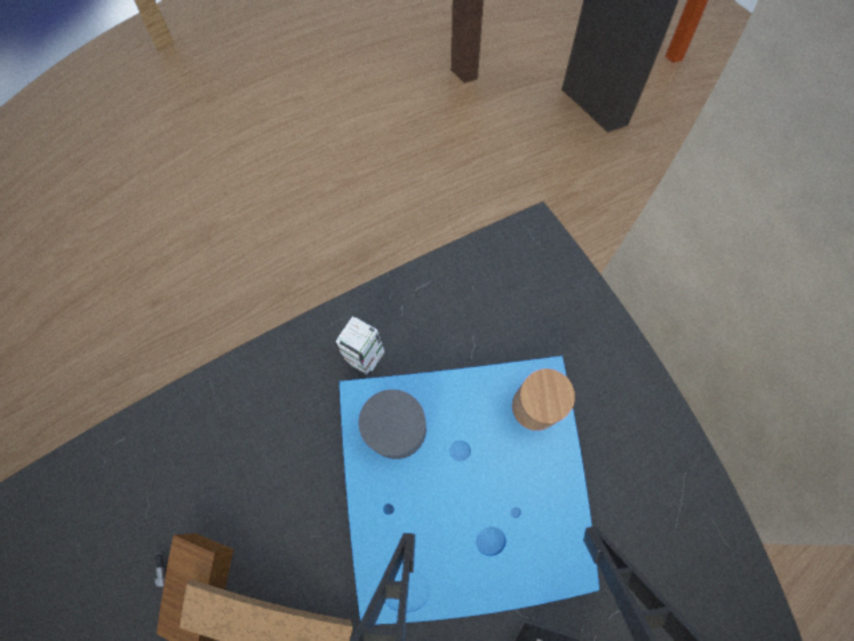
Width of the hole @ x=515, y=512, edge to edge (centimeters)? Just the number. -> 1
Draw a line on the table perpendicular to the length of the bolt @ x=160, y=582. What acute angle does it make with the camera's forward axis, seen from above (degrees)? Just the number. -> 82
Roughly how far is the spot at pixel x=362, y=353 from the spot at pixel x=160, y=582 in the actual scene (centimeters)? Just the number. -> 29
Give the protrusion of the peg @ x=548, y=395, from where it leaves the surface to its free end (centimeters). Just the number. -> 4
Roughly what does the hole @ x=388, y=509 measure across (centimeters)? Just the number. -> 1
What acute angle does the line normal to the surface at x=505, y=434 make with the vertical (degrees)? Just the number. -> 0
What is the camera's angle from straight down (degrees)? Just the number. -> 23
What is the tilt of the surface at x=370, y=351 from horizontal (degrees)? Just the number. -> 89
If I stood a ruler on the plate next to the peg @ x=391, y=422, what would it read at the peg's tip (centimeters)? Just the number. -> 4
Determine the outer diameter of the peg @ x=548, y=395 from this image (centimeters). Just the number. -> 4
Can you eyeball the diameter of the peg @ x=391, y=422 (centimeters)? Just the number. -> 5
